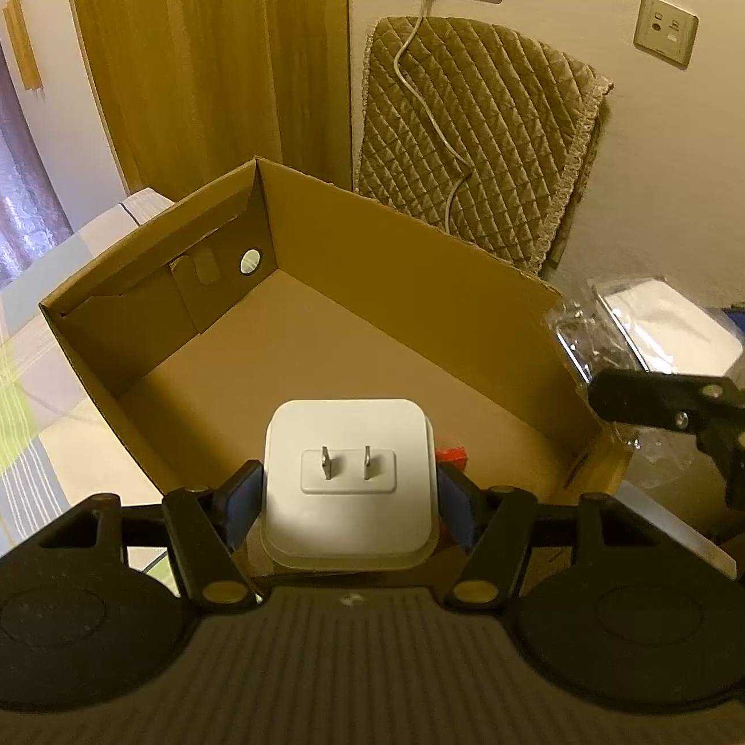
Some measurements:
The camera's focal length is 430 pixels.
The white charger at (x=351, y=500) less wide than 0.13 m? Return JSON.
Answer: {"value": true}
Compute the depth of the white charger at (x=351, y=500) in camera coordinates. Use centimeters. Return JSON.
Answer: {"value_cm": 12.8}
